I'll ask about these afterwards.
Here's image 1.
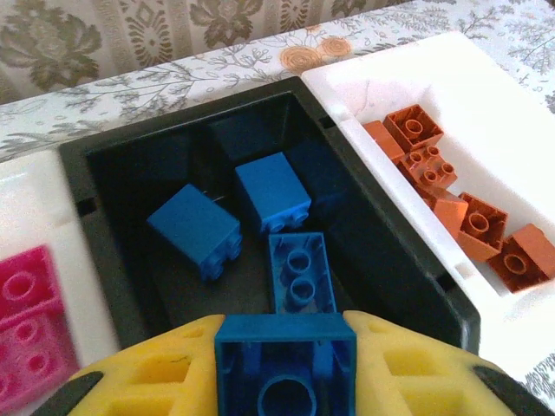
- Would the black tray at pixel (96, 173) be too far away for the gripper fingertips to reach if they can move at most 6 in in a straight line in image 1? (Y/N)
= N
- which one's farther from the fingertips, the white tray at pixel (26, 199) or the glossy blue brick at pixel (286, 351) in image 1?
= white tray
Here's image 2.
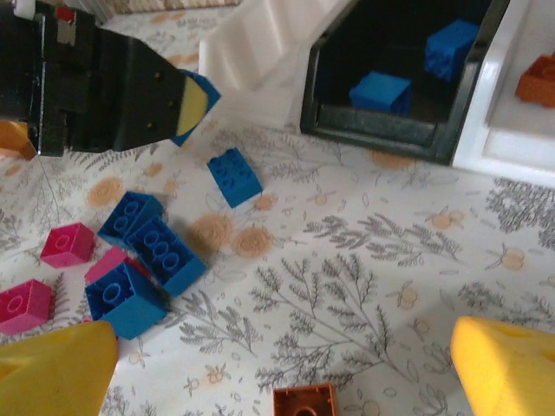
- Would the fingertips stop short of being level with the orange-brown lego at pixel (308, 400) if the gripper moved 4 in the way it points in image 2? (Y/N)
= N
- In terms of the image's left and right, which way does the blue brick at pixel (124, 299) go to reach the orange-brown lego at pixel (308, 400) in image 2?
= right
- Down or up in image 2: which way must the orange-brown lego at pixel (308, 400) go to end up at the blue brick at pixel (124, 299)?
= up
